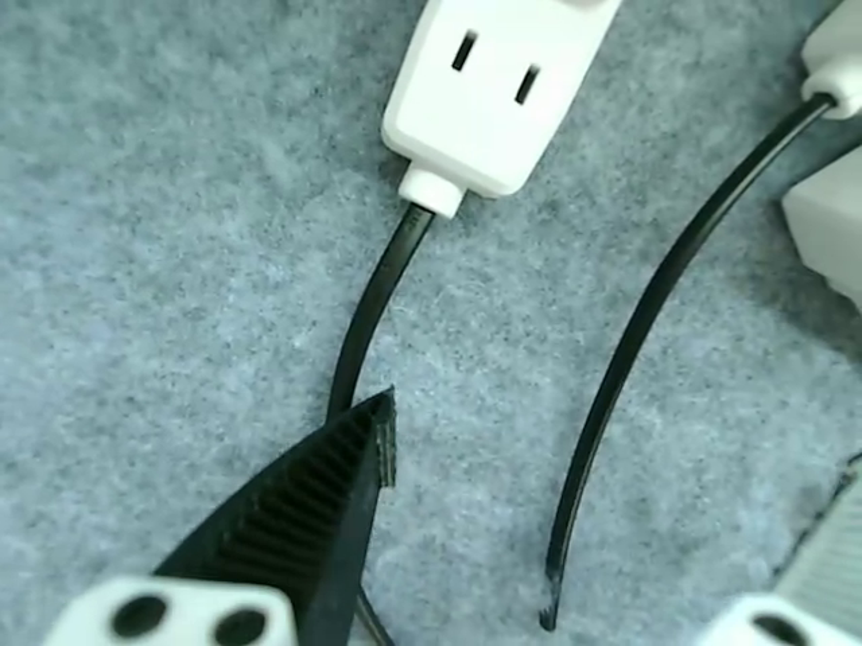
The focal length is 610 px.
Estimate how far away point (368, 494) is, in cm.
11.2
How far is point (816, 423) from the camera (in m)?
0.143
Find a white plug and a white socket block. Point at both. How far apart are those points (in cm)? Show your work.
White plug: pixel (492, 74), depth ~ 10.1 cm
White socket block: pixel (824, 205), depth ~ 11.8 cm
Difference across the image ~ 6.9 cm
Depth difference = 11.8 - 10.1 = 1.7 cm
Total distance = sqrt(difference across the image**2 + depth difference**2) = sqrt(6.9**2 + 1.7**2) = 7.1 cm
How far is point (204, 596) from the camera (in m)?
0.074
